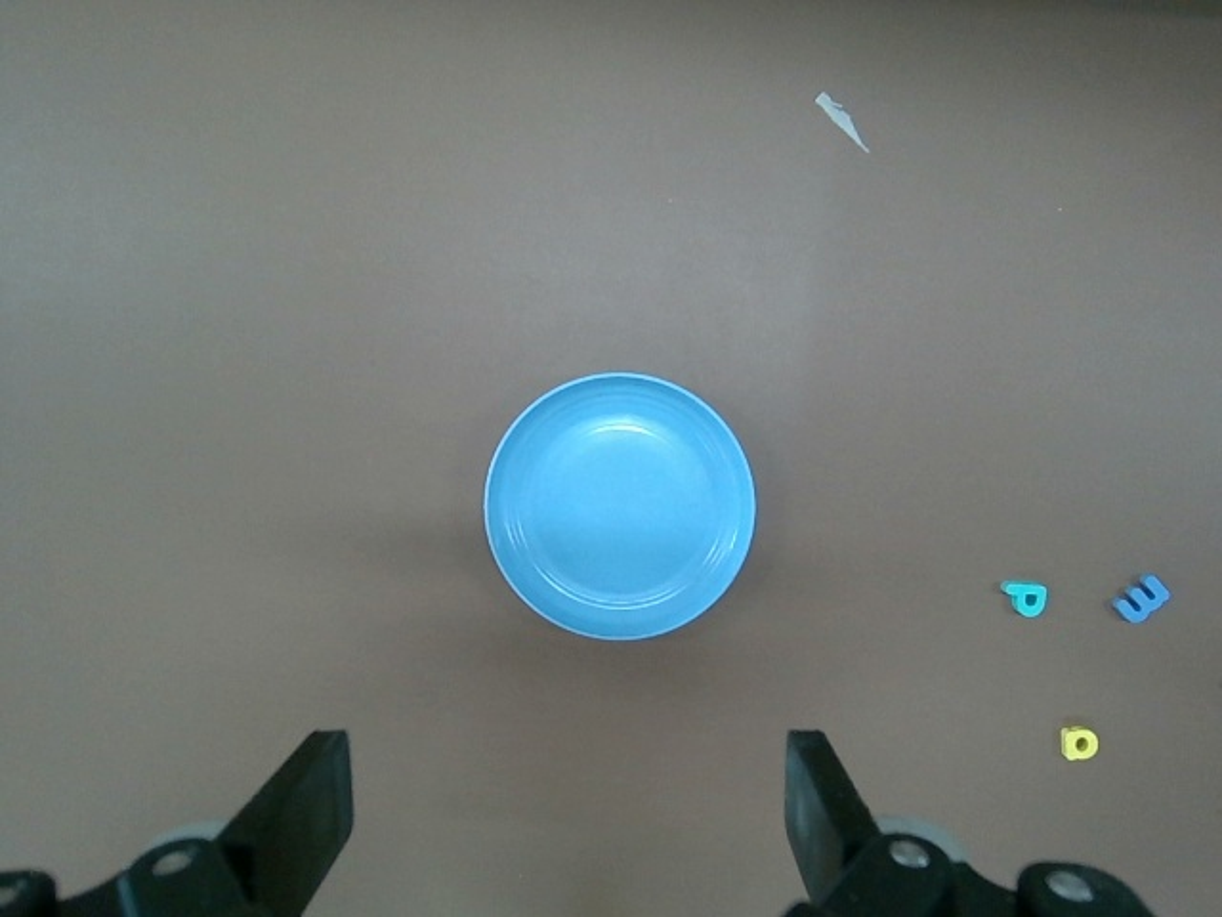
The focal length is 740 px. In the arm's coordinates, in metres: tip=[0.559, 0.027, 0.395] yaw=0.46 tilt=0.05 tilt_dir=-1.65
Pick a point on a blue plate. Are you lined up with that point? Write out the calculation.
Blue plate: at (621, 505)
Where the gripper would land: (617, 480)
Gap right in the image ≈ 0.002 m
Gap up in the image ≈ -0.018 m
Image right, in the arm's axes = (cos(yaw), sin(yaw)) = (cos(0.46), sin(0.46)) = (0.896, 0.444)
Image up, in the arm's axes = (-sin(yaw), cos(yaw)) = (-0.444, 0.896)
Move = gap right × image right + gap up × image up = 0.002 × (0.896, 0.444) + (-0.018) × (-0.444, 0.896) = (0.010, -0.015) m
Goal = tip + move = (0.559, 0.027) + (0.010, -0.015) = (0.569, 0.012) m
Distance to move = √(0.010² + (-0.015)²) = 0.018 m
Lined up (within 0.02 m)? 0.018 < 0.02, so yes
